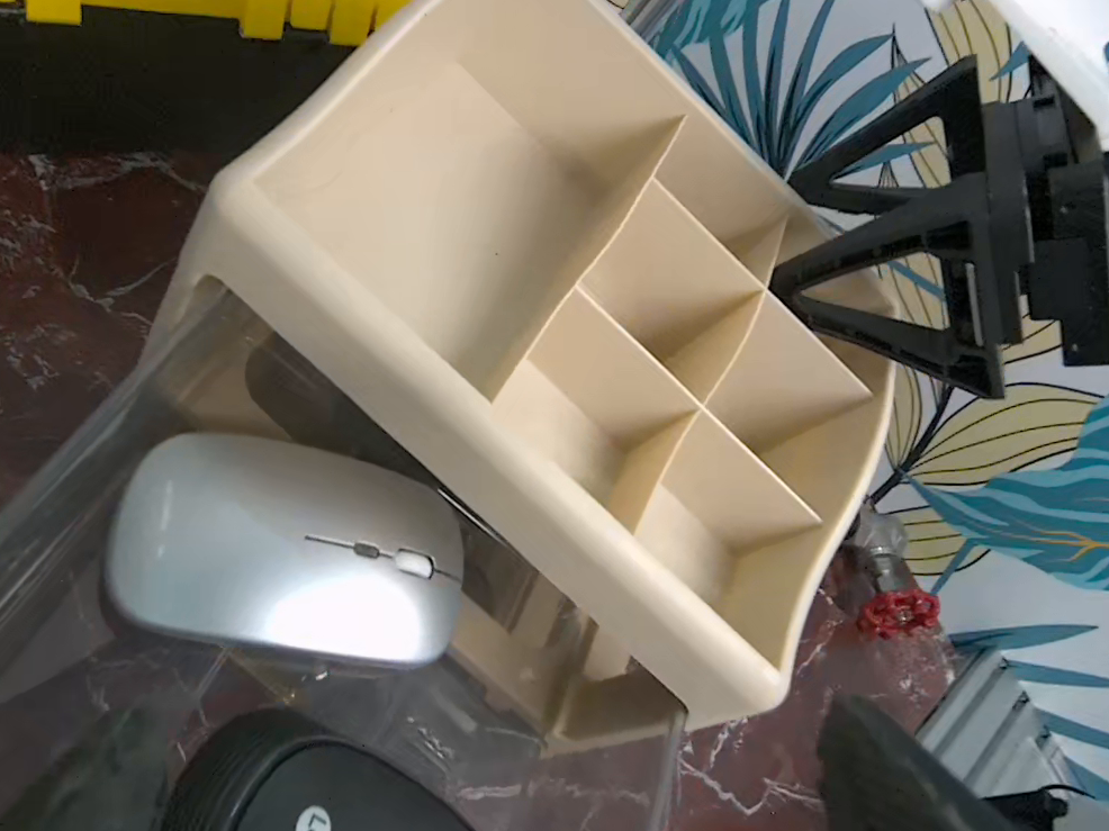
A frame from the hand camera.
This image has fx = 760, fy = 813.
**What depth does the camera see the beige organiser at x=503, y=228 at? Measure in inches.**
10.9

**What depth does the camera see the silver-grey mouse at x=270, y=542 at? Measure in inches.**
8.7

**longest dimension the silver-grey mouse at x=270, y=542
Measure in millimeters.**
107

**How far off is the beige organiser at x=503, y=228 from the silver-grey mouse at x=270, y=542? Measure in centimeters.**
12.7

